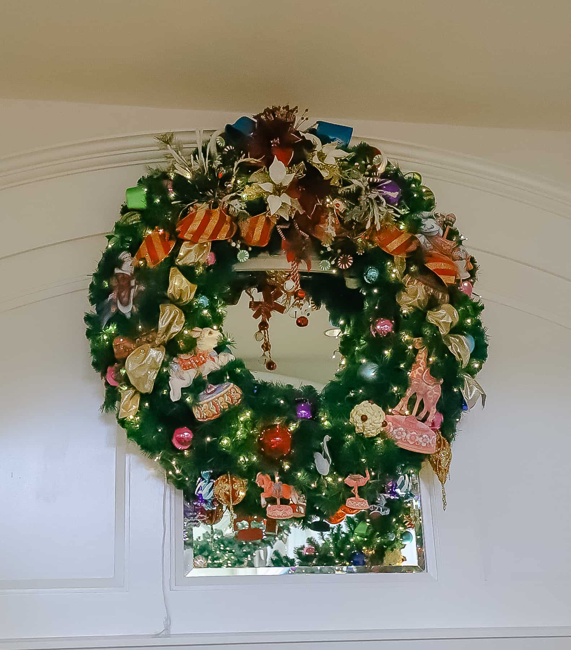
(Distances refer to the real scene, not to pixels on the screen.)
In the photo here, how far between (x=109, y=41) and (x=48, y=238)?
23.1 inches

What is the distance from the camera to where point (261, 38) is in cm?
172

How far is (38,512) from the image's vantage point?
1695 millimetres

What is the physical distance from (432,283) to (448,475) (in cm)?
56

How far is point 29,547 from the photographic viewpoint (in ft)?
5.47

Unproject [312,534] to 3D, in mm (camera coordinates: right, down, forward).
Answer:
(75, 581, 1748)

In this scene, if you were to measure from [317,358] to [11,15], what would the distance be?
121 centimetres

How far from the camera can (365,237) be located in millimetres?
1809

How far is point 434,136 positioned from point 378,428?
105cm

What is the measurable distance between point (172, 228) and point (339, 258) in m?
0.48

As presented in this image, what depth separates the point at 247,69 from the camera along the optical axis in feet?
6.07

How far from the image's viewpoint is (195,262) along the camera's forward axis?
1.71m

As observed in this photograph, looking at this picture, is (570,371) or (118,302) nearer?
(118,302)

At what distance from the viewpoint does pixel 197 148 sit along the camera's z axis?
5.99 ft

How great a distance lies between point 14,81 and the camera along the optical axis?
1.86 metres

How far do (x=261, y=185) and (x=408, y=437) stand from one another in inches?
31.1

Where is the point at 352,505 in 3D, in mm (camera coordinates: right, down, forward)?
(172, 466, 1629)

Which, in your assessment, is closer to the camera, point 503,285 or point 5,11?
point 5,11

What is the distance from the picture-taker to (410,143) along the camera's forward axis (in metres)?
2.06

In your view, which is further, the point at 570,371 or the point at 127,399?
the point at 570,371

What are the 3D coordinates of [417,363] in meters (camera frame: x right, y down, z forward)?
(0.35, 0.10, 1.69)
